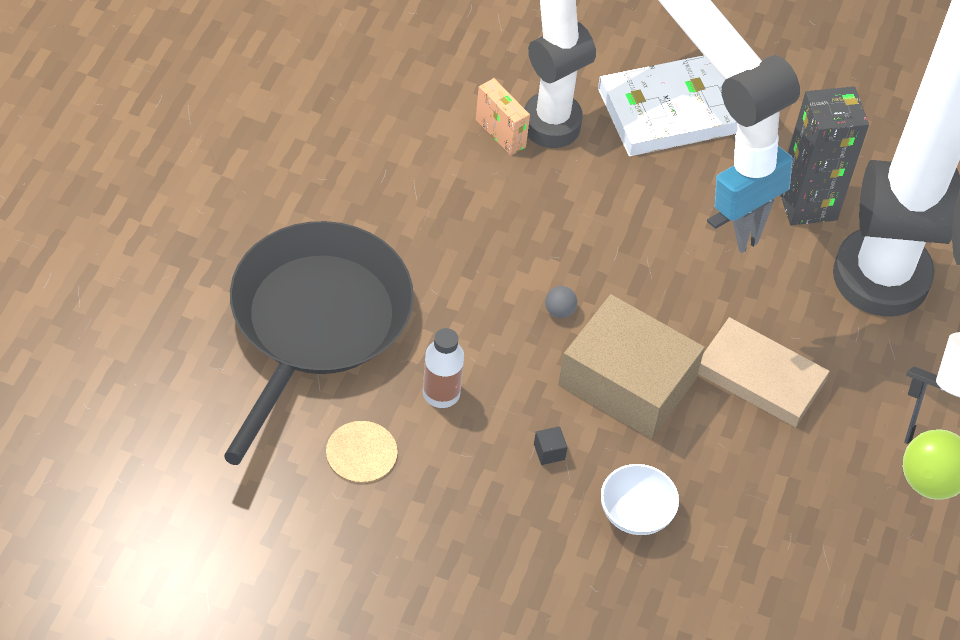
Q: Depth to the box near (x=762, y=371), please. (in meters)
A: The depth at the box near (x=762, y=371) is 2.75 m.
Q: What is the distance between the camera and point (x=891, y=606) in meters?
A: Point (x=891, y=606) has a depth from the camera of 2.59 m.
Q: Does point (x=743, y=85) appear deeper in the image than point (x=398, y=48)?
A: no
